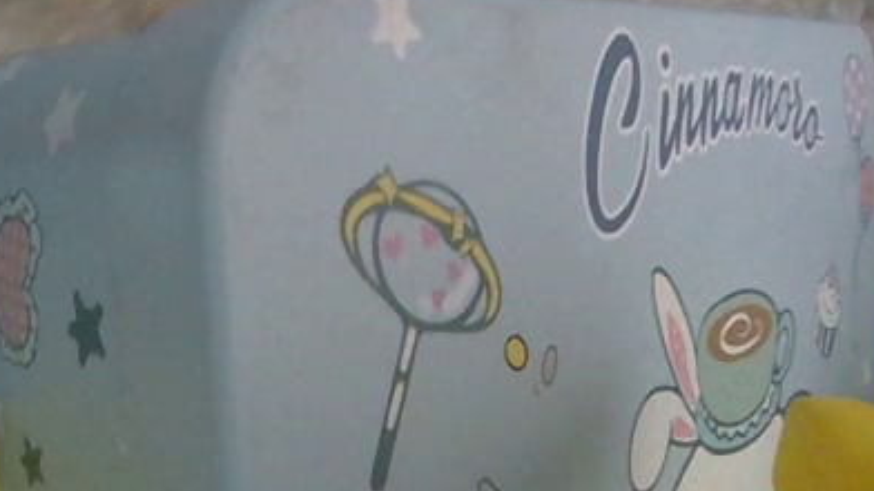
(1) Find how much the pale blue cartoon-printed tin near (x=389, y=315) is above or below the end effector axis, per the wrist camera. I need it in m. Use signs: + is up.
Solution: 0.024
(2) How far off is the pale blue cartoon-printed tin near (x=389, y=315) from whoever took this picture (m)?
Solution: 0.074
